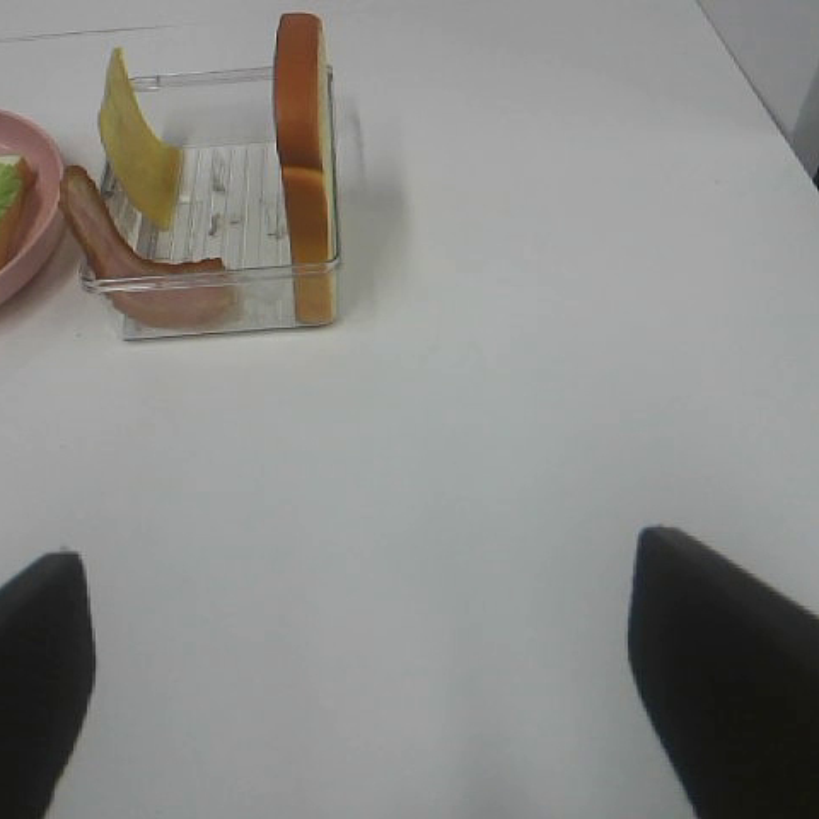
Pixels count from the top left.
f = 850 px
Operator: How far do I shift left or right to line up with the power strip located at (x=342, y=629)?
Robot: I don't see a power strip.
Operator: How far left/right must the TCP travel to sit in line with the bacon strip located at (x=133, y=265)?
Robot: Looks like 10.0cm left.
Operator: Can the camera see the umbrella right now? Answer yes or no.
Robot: no
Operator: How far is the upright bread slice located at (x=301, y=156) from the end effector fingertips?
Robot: Looks like 29.8cm.
